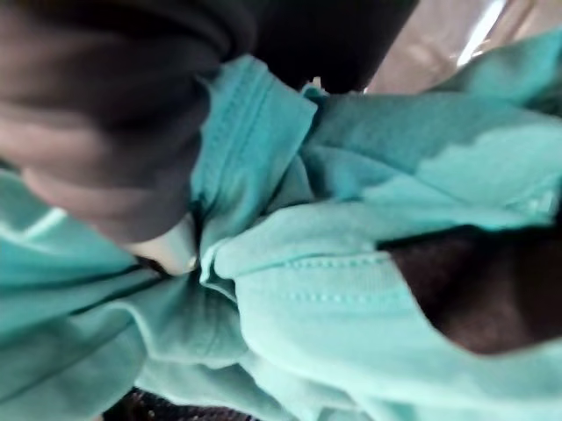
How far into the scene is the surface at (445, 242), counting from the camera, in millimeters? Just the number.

66

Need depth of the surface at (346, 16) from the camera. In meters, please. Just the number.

0.121

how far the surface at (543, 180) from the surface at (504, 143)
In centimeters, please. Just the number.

1.2

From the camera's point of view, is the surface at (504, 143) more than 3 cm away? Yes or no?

Yes.

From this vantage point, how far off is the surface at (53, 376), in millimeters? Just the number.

76

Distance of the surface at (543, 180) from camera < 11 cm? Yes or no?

Yes.

